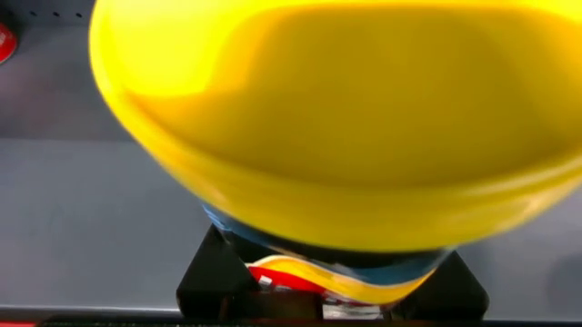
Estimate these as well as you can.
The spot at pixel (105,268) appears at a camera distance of 0.214 m.
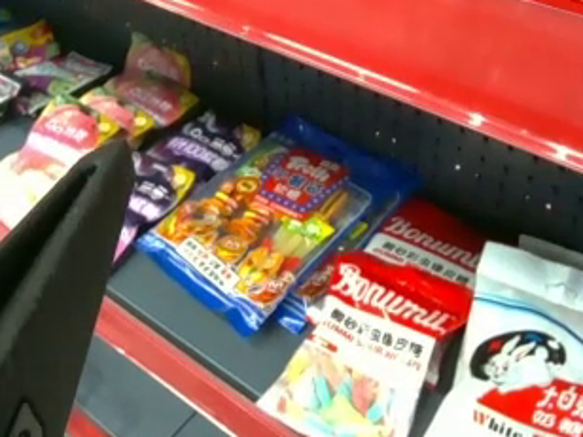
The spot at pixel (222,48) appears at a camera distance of 0.768 m.
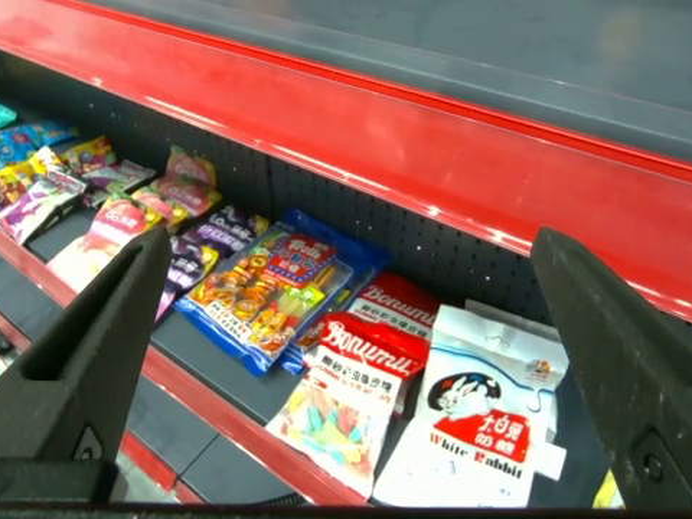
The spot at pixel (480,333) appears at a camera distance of 0.535 m.
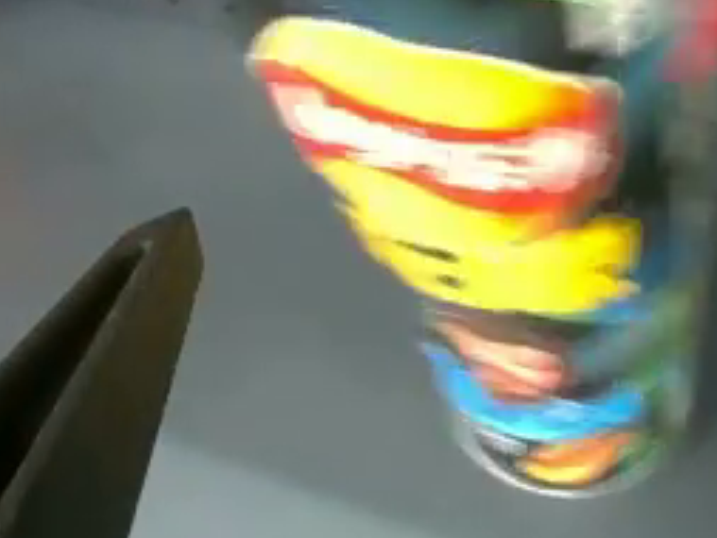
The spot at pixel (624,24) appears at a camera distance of 0.095 m.
